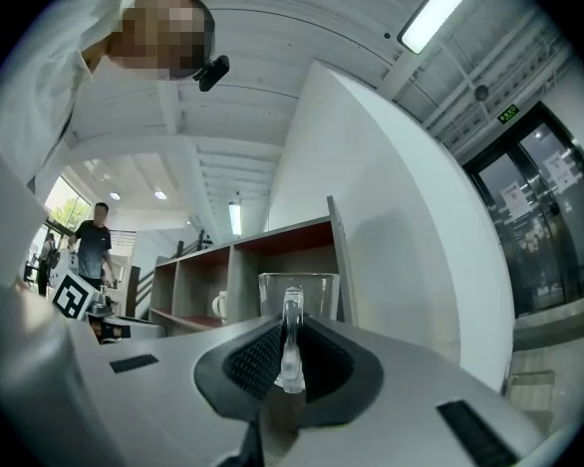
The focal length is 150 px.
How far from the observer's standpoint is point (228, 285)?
0.326 meters

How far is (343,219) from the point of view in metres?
0.467

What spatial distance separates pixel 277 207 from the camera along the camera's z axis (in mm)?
1666

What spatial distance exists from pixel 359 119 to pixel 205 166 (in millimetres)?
2216

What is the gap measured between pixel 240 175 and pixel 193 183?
712 mm

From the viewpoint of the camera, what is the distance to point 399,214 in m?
0.272

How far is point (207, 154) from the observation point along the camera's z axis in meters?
1.777

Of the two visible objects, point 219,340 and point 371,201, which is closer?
point 219,340

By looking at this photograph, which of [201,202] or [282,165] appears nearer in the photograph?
[282,165]

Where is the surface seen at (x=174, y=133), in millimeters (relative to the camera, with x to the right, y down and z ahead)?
(-1256, -1071, 1218)

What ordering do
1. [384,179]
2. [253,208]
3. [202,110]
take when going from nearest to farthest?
1. [384,179]
2. [202,110]
3. [253,208]

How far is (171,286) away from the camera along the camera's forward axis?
0.657 meters

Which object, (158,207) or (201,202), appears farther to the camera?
(158,207)

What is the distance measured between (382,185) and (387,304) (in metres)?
0.272

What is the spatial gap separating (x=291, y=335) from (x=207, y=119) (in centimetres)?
205.7

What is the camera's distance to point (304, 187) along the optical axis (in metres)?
0.857

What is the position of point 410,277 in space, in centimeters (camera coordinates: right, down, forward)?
(22.2, 8.2, 23.3)

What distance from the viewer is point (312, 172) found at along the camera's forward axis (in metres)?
0.760

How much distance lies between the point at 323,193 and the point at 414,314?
52.9cm

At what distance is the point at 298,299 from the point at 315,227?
20.3 centimetres

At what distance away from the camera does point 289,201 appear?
1.167 metres

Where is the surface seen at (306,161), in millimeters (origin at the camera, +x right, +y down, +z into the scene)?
(85, -434, 859)

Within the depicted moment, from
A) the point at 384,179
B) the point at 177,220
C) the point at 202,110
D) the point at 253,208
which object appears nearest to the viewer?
the point at 384,179
